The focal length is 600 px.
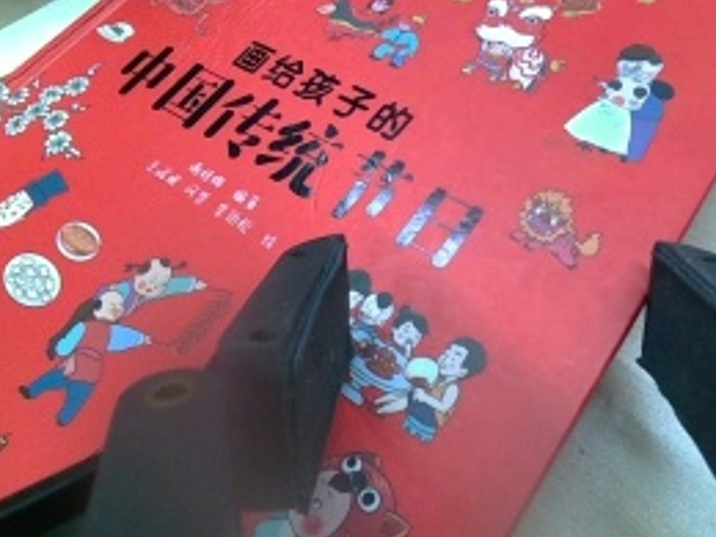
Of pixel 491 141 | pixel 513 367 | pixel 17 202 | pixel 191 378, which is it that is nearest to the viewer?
pixel 191 378

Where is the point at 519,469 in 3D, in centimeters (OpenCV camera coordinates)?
(2.3, 2.9, 8.5)

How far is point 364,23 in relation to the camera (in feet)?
0.496

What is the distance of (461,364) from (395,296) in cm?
1.7

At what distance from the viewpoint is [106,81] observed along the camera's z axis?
16.6cm

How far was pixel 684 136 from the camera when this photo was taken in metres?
0.103

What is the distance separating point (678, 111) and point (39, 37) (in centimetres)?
20.4

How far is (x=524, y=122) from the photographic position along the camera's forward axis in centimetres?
11.6

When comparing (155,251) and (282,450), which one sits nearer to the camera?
(282,450)

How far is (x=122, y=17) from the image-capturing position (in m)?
0.178

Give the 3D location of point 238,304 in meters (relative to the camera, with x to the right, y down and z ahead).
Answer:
(-0.021, 0.006, 0.110)

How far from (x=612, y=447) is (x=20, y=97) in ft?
0.564

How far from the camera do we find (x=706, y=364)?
0.240ft

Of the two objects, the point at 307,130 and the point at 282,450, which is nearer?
the point at 282,450

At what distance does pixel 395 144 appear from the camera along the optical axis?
0.123 metres

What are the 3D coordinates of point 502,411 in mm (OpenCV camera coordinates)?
(22, 22, 89)

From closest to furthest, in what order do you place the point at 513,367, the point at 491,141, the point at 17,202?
1. the point at 513,367
2. the point at 491,141
3. the point at 17,202

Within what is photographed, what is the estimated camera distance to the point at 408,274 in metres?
0.103

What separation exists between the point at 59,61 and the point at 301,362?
5.70 inches

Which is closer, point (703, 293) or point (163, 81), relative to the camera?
point (703, 293)

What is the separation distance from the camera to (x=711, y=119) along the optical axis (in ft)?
0.339

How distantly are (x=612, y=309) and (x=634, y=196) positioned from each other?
22mm

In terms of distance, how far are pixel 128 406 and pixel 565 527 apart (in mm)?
87
